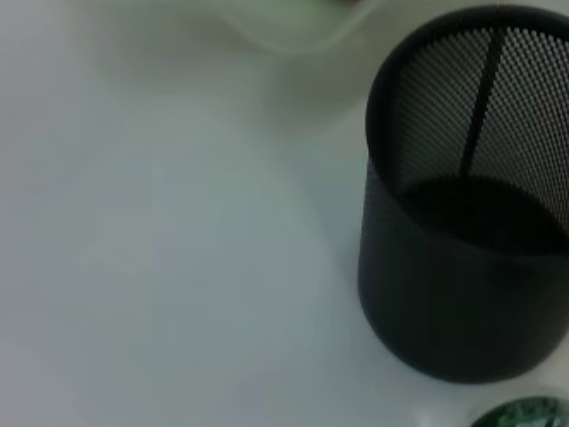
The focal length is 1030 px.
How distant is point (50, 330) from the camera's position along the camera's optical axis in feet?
1.194

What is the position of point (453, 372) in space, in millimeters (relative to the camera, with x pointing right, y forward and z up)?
(56, 341, -53)

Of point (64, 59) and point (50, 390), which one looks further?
point (64, 59)

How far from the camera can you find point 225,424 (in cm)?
34.7

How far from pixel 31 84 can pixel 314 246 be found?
0.128 m

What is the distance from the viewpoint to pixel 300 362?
35.6 centimetres

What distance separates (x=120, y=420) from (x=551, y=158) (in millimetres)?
168

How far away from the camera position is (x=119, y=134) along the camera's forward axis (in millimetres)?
400

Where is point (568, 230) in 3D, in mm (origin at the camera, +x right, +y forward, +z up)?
(101, 362, -6)

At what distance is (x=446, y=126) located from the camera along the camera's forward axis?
13.50 inches

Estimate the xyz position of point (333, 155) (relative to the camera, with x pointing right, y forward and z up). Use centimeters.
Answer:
(1.8, 39.4, 2.2)

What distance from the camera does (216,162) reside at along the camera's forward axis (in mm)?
394

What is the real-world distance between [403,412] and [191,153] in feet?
0.415

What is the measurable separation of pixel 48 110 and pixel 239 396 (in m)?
0.136

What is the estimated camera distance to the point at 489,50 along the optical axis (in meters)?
0.311

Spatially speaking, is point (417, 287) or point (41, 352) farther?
point (41, 352)

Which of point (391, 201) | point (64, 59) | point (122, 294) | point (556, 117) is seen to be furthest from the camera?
point (64, 59)

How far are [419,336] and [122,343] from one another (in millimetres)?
103

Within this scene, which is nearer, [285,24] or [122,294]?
[122,294]

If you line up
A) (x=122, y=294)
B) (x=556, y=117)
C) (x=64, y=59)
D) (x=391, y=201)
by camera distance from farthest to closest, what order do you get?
(x=64, y=59), (x=122, y=294), (x=556, y=117), (x=391, y=201)

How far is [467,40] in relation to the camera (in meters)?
0.306

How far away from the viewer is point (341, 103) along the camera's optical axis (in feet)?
1.327

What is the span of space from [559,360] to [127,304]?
0.497 feet
